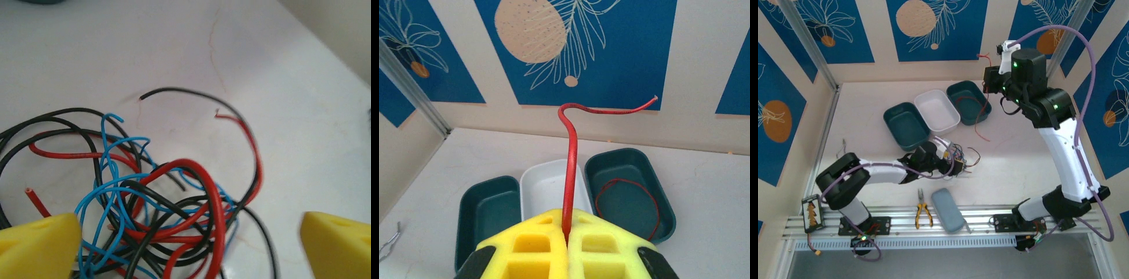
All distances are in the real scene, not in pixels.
Prompt: Estimate the distance that separates pixel (421, 123) and pixel (600, 125).
Response: 669 millimeters.

Prompt: Between pixel (491, 18) and pixel (594, 152), how far is it?
Response: 449 millimeters.

Prompt: Guess how far pixel (447, 191) is from the lens.
Response: 712 millimeters.

Prompt: What's the distance to pixel (693, 90) from the camera position?
Response: 518 millimeters.

Prompt: Could you estimate how far pixel (677, 11) is from the camera?
Response: 409 millimeters.

Prompt: Camera distance of pixel (600, 125)?
Response: 691 millimeters.

Prompt: How far into the scene is pixel (594, 152), counting from the camera?
Response: 702 millimeters.

